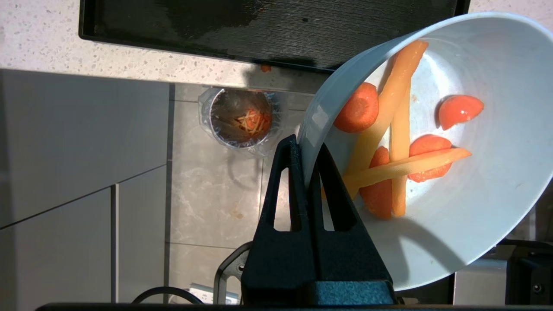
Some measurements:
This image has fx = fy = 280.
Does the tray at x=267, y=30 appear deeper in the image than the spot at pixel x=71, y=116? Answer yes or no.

no

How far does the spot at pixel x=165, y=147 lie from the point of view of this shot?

1.03 meters

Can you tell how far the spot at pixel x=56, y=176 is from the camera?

0.53 meters

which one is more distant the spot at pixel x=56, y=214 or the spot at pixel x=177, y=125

the spot at pixel x=177, y=125

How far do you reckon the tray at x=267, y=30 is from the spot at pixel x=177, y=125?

0.93 meters

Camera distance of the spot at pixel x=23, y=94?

0.44 meters

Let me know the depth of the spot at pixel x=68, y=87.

0.53 meters

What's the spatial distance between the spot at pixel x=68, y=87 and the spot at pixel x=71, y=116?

0.06 meters

